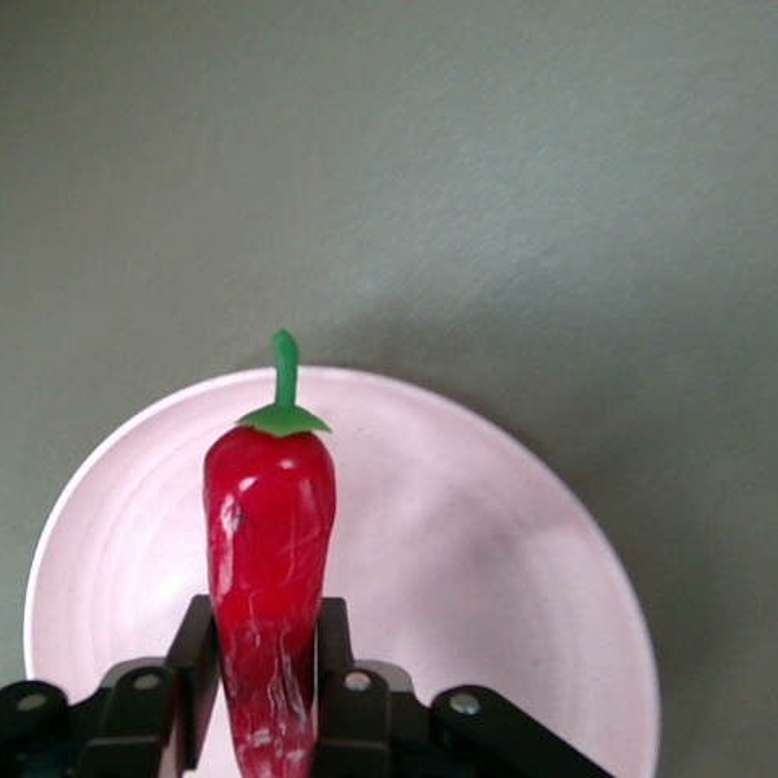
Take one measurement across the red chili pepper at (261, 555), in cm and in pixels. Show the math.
True size: about 2.6 cm
Endpoints: (208, 555), (326, 555)
Size in the image = 326 - 208 = 118 px
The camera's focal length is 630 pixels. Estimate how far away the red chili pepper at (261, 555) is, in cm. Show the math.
Depth = focal length * true size / size in the image = 630 * 2.6 / 118 = 13.9 cm
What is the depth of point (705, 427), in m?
0.183
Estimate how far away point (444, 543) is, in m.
0.198
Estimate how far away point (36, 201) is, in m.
0.229
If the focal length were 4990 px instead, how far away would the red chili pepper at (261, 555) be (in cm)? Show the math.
Depth = focal length * true size / size in the image = 4990 * 2.6 / 118 = 109.9 cm
